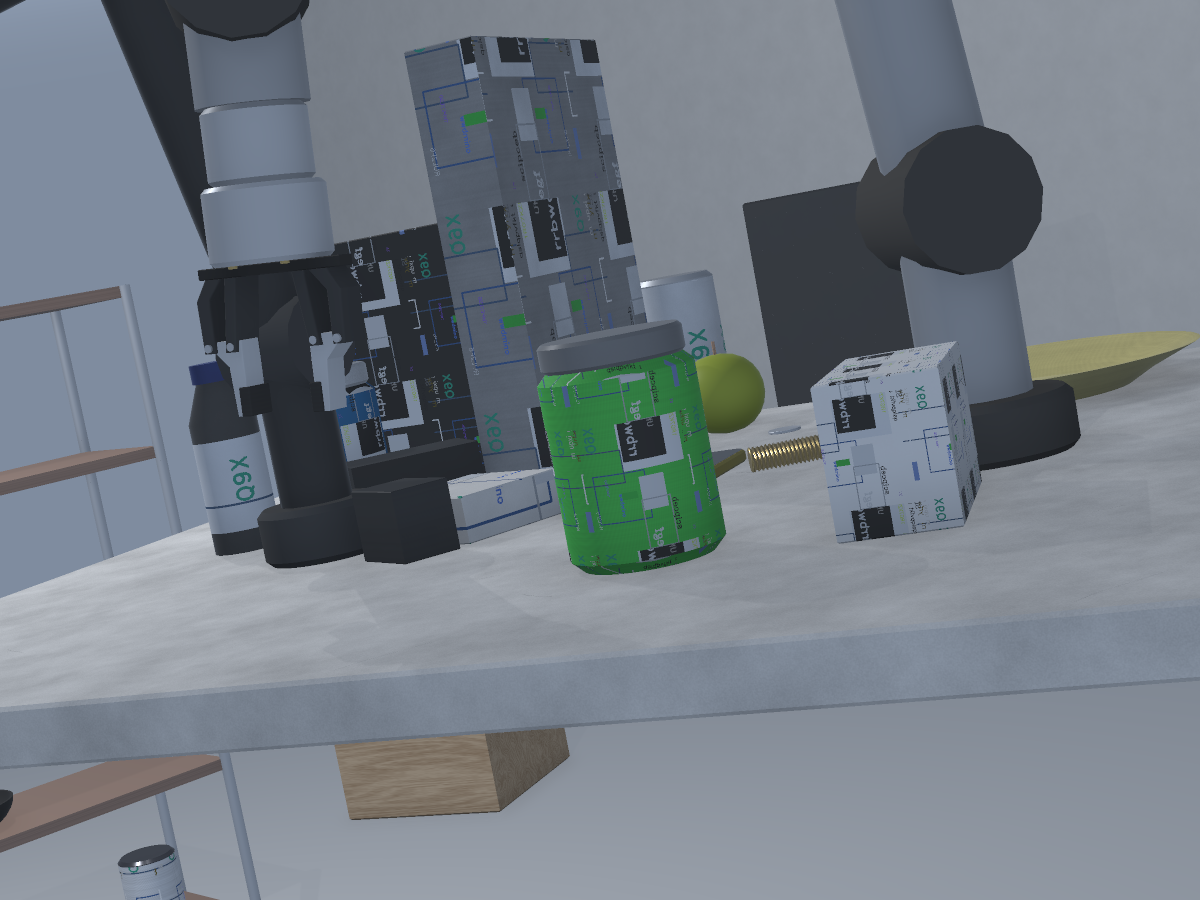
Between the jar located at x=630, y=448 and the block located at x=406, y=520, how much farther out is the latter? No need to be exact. Approximately 18cm
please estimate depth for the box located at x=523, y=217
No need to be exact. Approximately 131cm
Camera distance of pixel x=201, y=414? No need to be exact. Approximately 130cm
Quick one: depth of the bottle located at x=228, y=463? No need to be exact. Approximately 130cm
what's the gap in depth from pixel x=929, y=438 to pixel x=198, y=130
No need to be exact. Approximately 23cm
